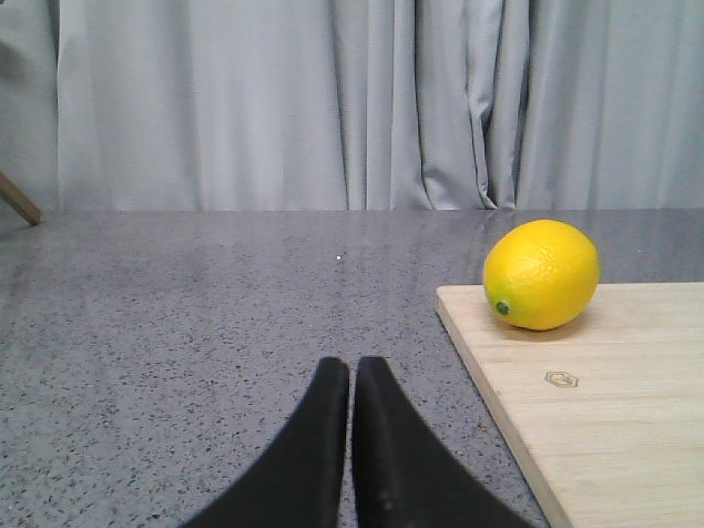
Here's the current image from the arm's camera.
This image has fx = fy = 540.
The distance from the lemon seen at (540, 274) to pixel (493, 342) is 51 mm.
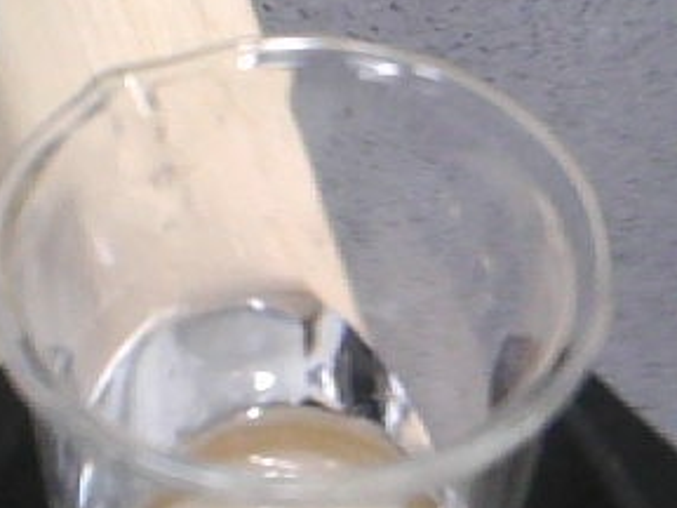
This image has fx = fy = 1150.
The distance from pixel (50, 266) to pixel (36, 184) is 15 mm.
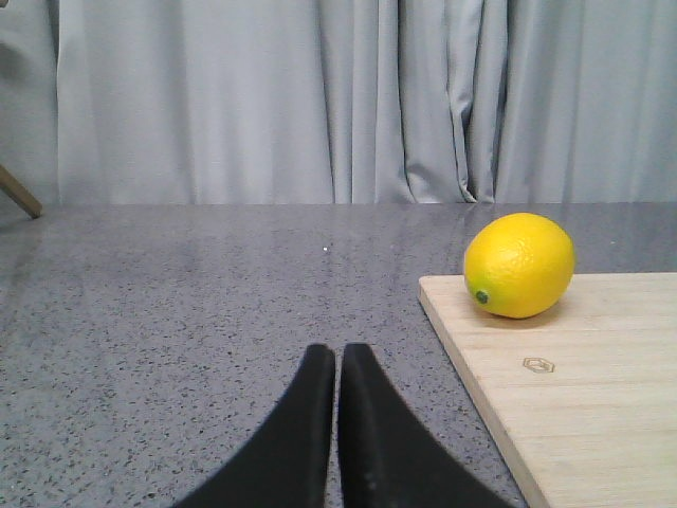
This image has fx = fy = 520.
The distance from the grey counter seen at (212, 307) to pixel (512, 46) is 534 mm.
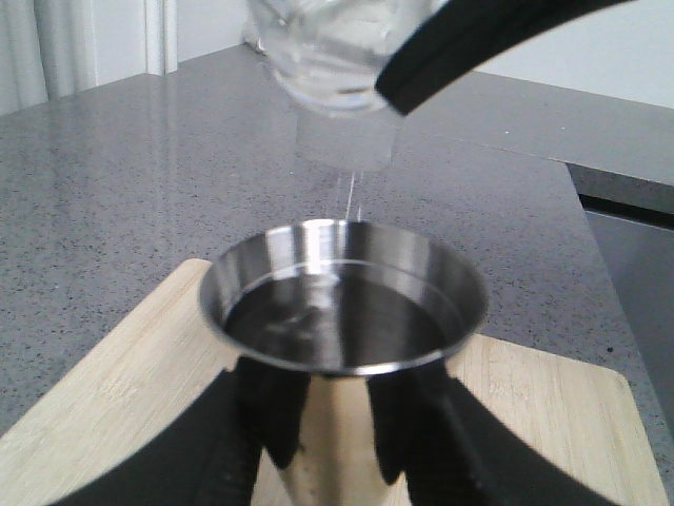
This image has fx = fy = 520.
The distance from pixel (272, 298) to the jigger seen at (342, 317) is 15 mm.
